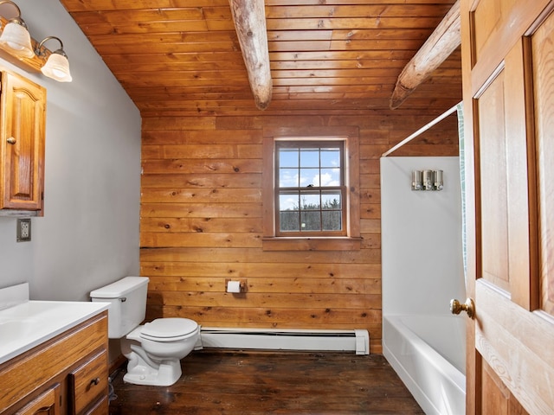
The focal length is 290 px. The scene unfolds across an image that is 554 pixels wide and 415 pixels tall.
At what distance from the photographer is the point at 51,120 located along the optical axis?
1718 millimetres

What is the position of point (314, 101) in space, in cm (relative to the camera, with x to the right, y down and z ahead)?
(34, -95, 257)

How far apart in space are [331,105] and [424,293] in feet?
6.15

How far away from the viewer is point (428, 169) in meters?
2.53

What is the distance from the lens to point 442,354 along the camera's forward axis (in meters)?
2.33

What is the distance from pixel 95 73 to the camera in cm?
212

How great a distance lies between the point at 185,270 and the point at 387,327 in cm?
188

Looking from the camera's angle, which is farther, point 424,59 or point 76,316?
point 424,59

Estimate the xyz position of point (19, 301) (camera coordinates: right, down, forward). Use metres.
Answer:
(-1.36, 0.49, 1.50)

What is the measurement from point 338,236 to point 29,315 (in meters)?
2.22

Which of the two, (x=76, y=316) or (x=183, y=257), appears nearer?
(x=76, y=316)

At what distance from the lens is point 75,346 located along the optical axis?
1.27m

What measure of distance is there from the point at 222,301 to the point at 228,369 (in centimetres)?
58

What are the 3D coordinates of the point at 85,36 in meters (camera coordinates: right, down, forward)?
(-1.36, -1.21, 2.02)

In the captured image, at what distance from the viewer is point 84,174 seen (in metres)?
1.99

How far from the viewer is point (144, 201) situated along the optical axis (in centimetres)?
271

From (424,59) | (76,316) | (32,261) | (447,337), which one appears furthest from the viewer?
(447,337)

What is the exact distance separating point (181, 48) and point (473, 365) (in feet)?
8.10

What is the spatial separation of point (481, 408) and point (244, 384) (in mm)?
1668

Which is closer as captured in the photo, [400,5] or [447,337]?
[400,5]

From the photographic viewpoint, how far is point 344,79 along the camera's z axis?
7.70ft

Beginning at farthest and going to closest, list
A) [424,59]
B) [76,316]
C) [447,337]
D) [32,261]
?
[447,337] > [424,59] > [32,261] > [76,316]

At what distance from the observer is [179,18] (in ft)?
6.29
